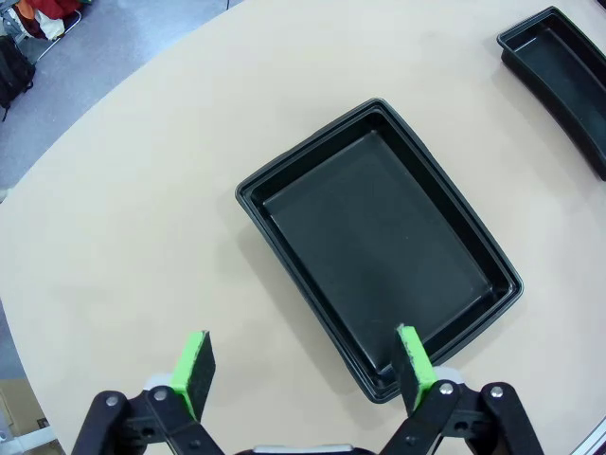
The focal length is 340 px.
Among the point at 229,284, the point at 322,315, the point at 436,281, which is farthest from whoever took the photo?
the point at 229,284

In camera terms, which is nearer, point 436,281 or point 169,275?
point 436,281

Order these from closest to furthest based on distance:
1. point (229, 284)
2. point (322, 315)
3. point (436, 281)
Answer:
point (322, 315) → point (436, 281) → point (229, 284)

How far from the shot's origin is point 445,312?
243 mm

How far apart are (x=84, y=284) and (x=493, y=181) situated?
39.1cm

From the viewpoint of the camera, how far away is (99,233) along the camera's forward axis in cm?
29.3

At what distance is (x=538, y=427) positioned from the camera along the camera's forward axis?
213 millimetres

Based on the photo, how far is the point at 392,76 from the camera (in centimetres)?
28.6

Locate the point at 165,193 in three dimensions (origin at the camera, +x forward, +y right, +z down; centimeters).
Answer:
(29.1, -12.5, -3.4)

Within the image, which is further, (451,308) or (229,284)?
(229,284)

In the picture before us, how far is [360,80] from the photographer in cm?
28.8

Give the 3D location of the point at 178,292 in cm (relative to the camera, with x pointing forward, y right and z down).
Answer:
(27.3, -10.6, 5.1)

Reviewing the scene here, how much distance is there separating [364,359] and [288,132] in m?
0.196

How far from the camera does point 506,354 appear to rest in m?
0.232

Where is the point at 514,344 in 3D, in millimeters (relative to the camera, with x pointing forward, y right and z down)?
(232, 174, 93)

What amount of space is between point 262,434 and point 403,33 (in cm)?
39.2

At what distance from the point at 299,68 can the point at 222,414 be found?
316 millimetres

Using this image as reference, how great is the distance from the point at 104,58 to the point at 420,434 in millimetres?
2042

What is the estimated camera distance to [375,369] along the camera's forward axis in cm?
23.9

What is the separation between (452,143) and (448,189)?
58mm

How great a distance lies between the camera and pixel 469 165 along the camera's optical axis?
0.263 meters

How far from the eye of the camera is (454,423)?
0.087 metres

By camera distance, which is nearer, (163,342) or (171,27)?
(163,342)
